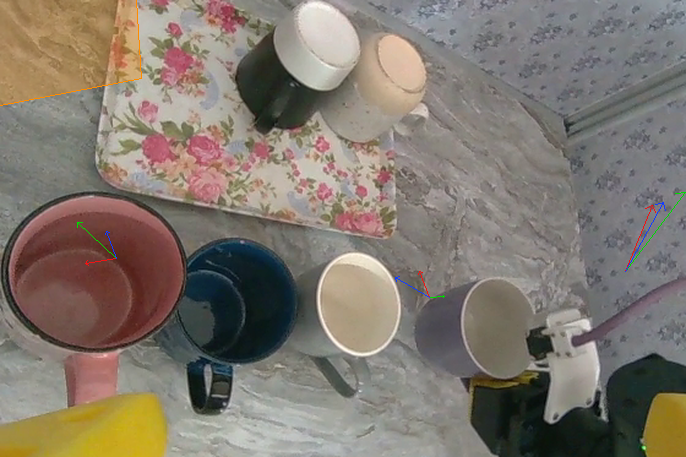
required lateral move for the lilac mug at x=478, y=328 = Right.
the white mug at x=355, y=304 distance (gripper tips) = 32.3 cm.
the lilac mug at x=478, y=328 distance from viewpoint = 44.7 cm.
